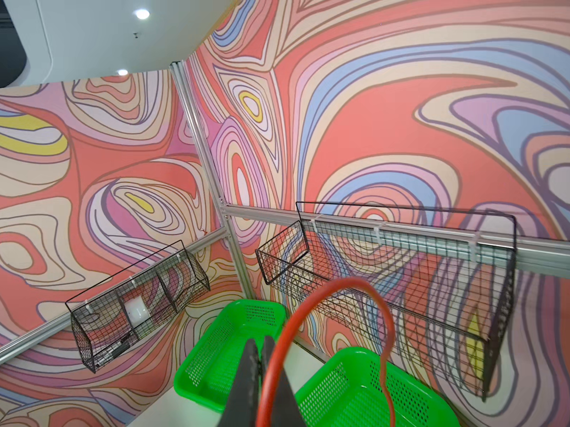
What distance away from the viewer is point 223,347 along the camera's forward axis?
875mm

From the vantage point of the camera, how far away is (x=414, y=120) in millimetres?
408

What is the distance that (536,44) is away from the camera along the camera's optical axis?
0.30 metres

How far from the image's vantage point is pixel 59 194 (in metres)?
0.59

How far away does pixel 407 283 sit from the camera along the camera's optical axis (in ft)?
1.72

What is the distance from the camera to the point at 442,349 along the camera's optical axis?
20.57 inches

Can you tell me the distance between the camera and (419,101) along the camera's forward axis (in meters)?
0.40

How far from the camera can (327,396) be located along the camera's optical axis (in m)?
0.63

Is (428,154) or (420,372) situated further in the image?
(420,372)

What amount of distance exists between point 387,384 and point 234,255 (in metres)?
0.63

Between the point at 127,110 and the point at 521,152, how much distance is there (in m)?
0.89

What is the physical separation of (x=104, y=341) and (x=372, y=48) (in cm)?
98.5

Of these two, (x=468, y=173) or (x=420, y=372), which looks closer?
(x=468, y=173)

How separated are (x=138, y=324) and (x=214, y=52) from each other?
29.15 inches

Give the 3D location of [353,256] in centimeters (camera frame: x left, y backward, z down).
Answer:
(-16.1, -59.7, 9.6)

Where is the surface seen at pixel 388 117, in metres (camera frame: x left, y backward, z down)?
(-0.175, -0.433, -0.154)

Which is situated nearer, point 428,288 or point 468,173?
point 468,173

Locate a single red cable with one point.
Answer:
(335, 286)
